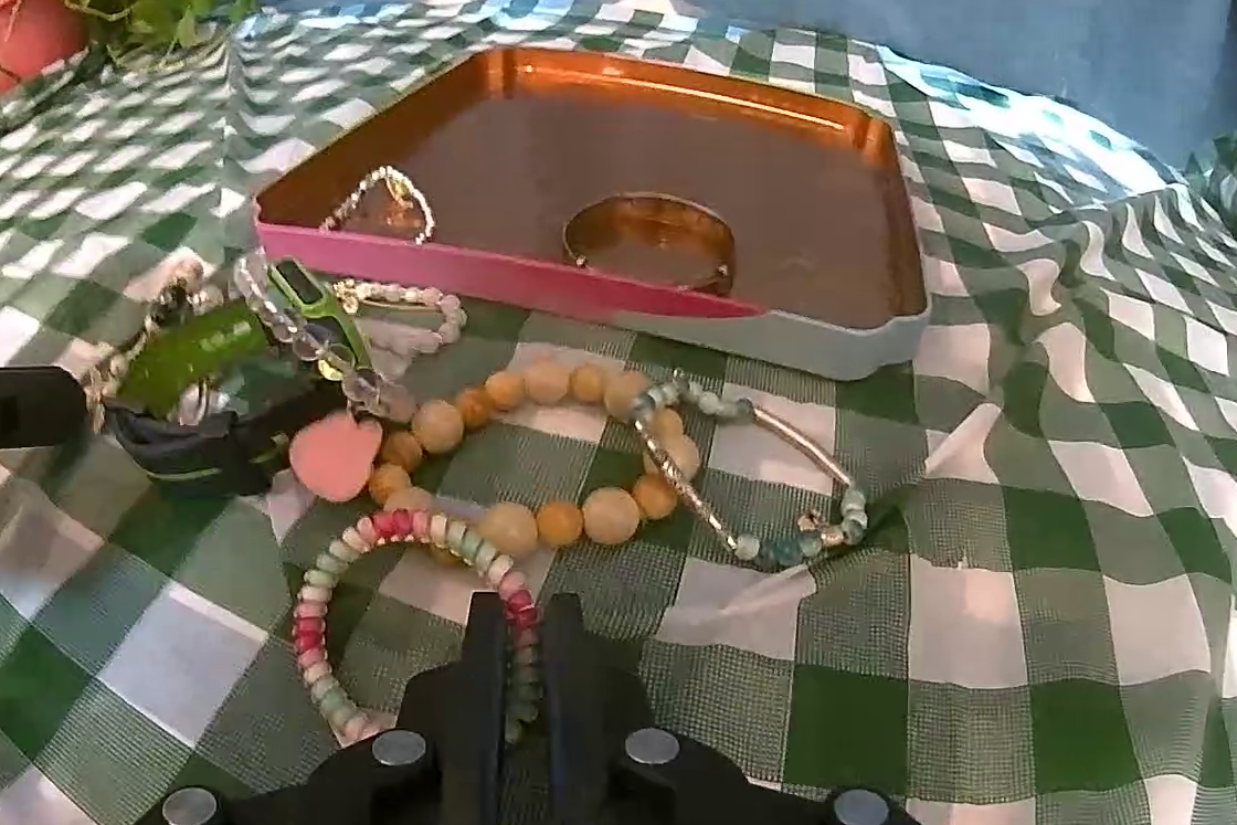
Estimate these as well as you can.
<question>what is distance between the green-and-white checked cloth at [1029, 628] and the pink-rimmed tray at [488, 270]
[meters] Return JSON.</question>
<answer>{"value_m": 0.179}</answer>
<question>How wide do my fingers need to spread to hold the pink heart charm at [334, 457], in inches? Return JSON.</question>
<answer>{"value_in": 0.8}</answer>
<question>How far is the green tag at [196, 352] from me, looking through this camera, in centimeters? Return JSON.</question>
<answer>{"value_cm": 15.0}</answer>
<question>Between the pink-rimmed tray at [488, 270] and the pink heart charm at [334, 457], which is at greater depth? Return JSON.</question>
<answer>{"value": "pink-rimmed tray"}</answer>
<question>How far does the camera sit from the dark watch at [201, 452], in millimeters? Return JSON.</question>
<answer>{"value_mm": 144}</answer>
